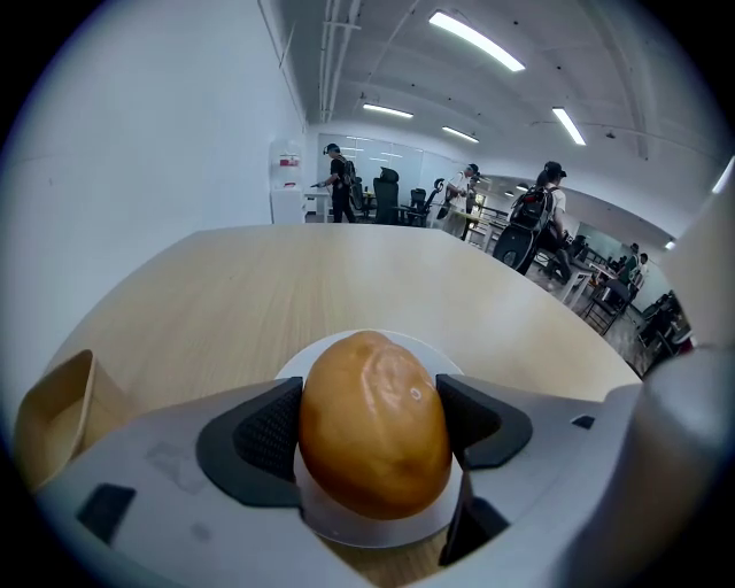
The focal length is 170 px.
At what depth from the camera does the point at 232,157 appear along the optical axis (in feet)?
1.97

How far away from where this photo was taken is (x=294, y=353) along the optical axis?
0.470 feet

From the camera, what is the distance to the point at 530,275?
2568 millimetres

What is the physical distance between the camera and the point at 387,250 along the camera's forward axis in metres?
0.39

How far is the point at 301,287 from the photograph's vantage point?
0.23 m

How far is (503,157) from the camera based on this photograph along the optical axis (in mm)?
3229

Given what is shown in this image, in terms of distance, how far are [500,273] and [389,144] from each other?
5.17m

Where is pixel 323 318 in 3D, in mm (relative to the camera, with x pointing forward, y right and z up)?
(185, -50, -27)

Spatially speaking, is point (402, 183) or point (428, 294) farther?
point (402, 183)

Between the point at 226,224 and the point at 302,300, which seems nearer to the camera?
the point at 302,300

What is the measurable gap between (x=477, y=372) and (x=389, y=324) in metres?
0.10

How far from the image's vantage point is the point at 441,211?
9.260ft

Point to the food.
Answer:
(374,424)

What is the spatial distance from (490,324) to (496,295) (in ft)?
0.33

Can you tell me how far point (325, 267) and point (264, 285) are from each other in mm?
105

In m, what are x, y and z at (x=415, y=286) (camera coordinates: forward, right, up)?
(0.266, 0.072, 0.011)

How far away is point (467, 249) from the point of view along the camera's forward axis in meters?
0.49

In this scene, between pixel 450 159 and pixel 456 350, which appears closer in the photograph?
pixel 456 350
